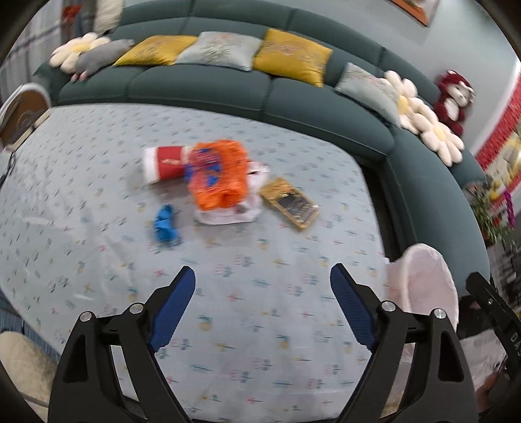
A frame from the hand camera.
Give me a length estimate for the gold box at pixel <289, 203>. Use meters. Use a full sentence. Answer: Judging from the image, the gold box at pixel <289, 203> is about 0.096 meters long.
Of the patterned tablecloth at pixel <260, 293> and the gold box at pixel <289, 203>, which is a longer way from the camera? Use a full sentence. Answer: Between the patterned tablecloth at pixel <260, 293> and the gold box at pixel <289, 203>, the greater distance from the camera belongs to the gold box.
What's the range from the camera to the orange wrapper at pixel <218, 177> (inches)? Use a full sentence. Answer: The z-distance from the camera to the orange wrapper at pixel <218, 177> is 10.7 inches.
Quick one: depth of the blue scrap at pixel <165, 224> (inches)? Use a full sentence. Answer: The estimated depth of the blue scrap at pixel <165, 224> from the camera is 9.4 inches.
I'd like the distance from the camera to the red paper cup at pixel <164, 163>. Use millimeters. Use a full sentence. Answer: From where the picture was taken, the red paper cup at pixel <164, 163> is about 275 millimeters away.
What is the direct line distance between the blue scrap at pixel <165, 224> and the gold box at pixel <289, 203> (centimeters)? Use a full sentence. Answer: The distance of the blue scrap at pixel <165, 224> from the gold box at pixel <289, 203> is about 18.9 centimeters.
